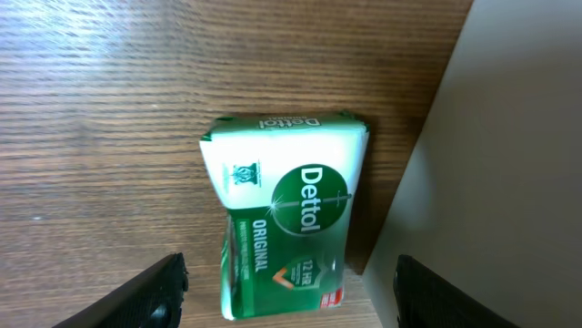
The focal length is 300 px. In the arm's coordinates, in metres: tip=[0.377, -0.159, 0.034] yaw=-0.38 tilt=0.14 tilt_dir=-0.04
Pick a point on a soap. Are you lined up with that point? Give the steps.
Soap: pixel (286, 214)
Where the gripper would land: (283, 241)
Gap right in the image ≈ 0.001 m
Gap up in the image ≈ 0.011 m
Image right, in the arm's axes = (cos(yaw), sin(yaw)) = (cos(-0.38), sin(-0.38)) = (0.929, -0.371)
Image up, in the arm's axes = (-sin(yaw), cos(yaw)) = (0.371, 0.929)
Move = gap right * image right + gap up * image up = 0.001 * (0.929, -0.371) + 0.011 * (0.371, 0.929) = (0.005, 0.010) m
Target = tip + move = (0.377, -0.159) + (0.005, 0.010) = (0.382, -0.149) m
Distance to move = sqrt(0.005^2 + 0.010^2) = 0.011 m
Lined up (within 0.02 m)? 0.011 < 0.02, so yes
